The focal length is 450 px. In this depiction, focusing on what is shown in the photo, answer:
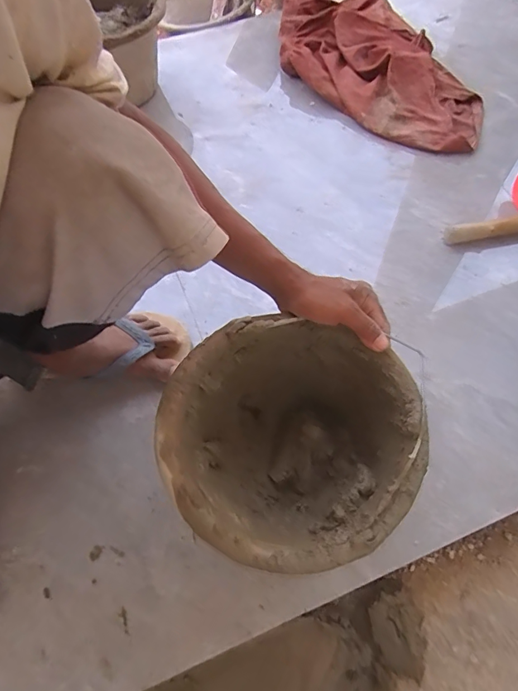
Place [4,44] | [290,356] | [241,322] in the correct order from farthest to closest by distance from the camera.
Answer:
[290,356]
[241,322]
[4,44]

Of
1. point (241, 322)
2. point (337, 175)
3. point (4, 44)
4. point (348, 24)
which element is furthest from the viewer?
point (348, 24)

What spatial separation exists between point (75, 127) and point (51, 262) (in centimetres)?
7.7

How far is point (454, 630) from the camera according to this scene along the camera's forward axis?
531mm

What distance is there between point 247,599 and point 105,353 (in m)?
0.357

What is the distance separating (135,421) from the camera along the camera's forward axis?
2.055 feet

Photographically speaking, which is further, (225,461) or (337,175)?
(337,175)

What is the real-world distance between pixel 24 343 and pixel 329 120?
808mm

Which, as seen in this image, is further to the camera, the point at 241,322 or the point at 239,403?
the point at 239,403

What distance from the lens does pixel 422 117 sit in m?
0.886

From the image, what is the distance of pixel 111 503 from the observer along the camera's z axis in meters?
0.571

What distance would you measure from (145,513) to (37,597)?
14.6cm

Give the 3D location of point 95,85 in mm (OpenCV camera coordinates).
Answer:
(-105, -167, 286)

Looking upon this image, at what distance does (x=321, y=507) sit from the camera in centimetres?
48.9

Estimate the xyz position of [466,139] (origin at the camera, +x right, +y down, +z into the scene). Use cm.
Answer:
(39.8, -39.4, 84.2)

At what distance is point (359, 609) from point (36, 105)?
0.607 meters

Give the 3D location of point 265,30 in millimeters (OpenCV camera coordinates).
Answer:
(16, -778, 1089)

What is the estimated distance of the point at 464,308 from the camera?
679 millimetres

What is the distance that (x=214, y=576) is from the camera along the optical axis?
0.530m

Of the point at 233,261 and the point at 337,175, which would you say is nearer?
the point at 233,261

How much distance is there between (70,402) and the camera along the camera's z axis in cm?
63.7

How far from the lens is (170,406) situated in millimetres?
450

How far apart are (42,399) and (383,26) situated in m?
1.075
